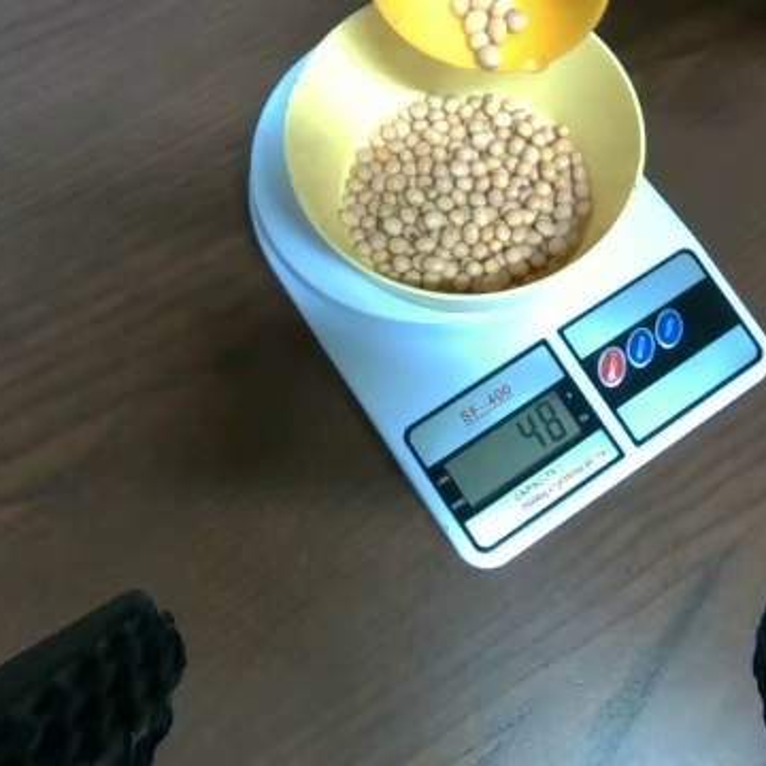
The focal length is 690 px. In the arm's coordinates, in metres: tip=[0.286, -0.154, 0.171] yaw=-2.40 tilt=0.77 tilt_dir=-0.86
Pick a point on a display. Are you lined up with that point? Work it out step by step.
Display: at (513, 433)
Spot straight below the gripper: (452, 615)
Gap right in the image ≈ 0.023 m
Gap up in the image ≈ 0.068 m
Image right, in the arm's axes = (cos(yaw), sin(yaw)) = (cos(-2.40), sin(-2.40)) = (-0.737, -0.675)
Image up, in the arm's axes = (-sin(yaw), cos(yaw)) = (0.675, -0.737)
Move = gap right · image right + gap up · image up = 0.023 · (-0.737, -0.675) + 0.068 · (0.675, -0.737) = (0.029, -0.066) m
Target = tip + move = (0.286, -0.154) + (0.029, -0.066) = (0.315, -0.220) m
Distance to move = √(0.029² + (-0.066)²) = 0.072 m
Lined up (within 0.02 m)? 0.072 ≥ 0.02, so no
